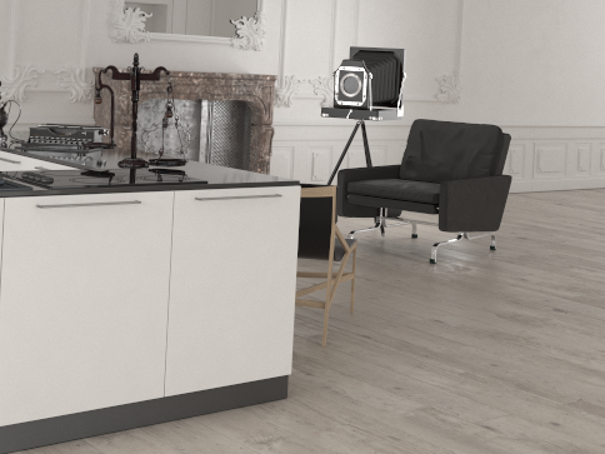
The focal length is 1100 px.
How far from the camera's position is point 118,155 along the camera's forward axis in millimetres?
5287

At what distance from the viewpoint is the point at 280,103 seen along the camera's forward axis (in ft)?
34.1

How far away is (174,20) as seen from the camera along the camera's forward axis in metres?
9.65

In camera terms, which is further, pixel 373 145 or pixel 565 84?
pixel 565 84

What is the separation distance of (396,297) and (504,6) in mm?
6276

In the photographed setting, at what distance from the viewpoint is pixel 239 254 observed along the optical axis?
173 inches

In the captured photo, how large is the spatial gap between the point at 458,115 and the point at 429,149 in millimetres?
3353

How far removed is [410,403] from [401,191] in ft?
11.1

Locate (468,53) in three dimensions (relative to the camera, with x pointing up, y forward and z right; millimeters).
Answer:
(1871, 11781, 1788)

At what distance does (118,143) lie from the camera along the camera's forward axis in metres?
9.04

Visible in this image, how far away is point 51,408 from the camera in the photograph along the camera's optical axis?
4034 millimetres

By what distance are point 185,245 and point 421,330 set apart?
1.99 meters

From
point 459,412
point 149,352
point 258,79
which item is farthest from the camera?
point 258,79

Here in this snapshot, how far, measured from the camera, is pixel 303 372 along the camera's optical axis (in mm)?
5043

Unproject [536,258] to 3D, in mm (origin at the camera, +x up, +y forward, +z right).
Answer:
(-238, 8205, 1742)

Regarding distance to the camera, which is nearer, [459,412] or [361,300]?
[459,412]

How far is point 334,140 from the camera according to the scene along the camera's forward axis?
10861 millimetres

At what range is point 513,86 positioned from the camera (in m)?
12.3

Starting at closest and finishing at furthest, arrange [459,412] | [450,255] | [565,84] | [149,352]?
1. [149,352]
2. [459,412]
3. [450,255]
4. [565,84]

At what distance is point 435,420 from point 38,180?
5.77 feet

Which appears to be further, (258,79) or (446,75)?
(446,75)

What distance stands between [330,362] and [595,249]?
4.14m

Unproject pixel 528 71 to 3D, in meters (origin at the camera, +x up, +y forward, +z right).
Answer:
(1.76, 12.39, 2.57)
